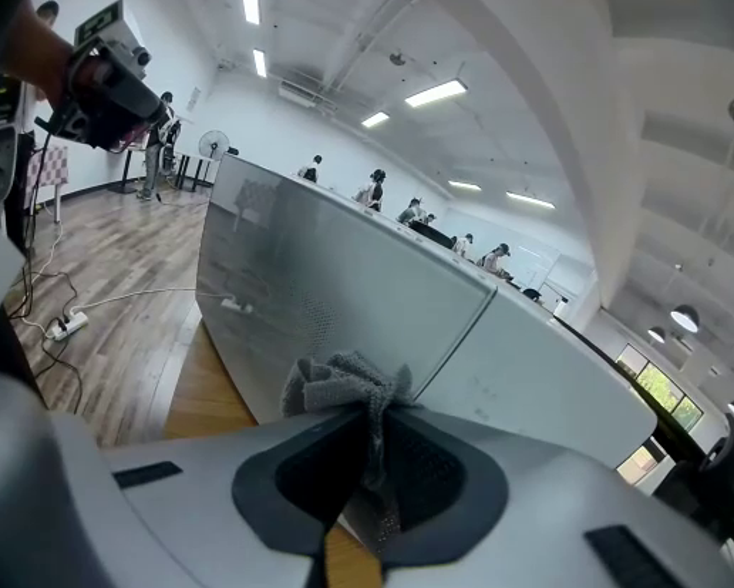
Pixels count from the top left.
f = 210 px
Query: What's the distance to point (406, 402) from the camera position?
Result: 10.0 cm.
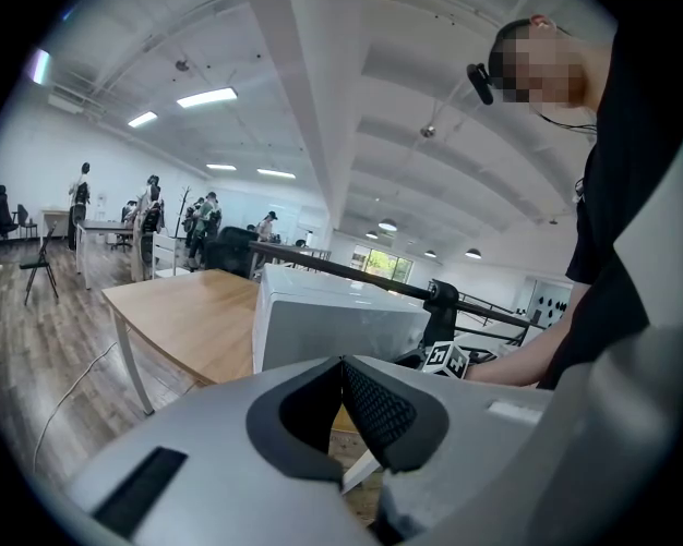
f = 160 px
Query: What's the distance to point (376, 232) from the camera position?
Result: 570.1 cm.
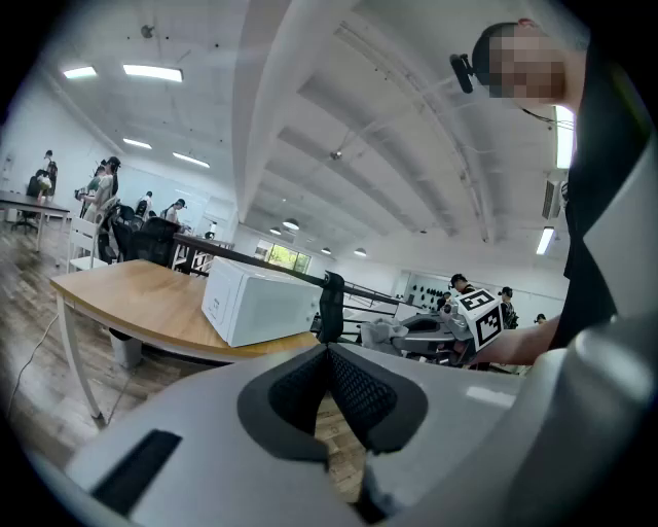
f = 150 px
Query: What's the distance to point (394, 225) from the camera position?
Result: 559.1 cm.
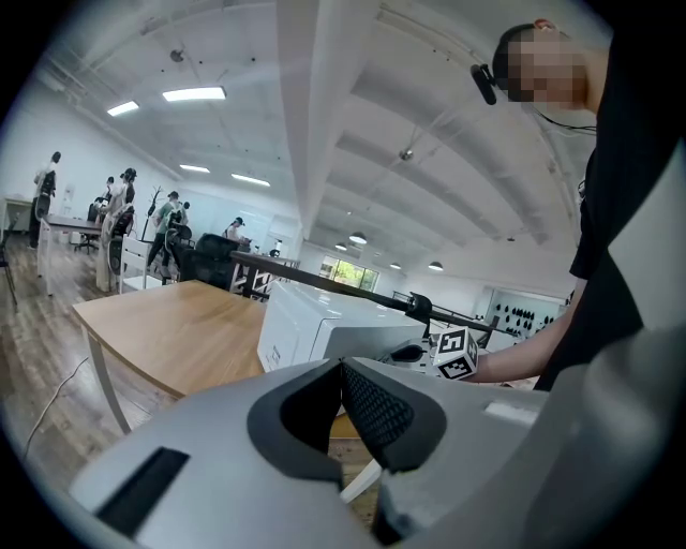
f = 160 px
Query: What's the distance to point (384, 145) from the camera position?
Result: 260.6 cm.
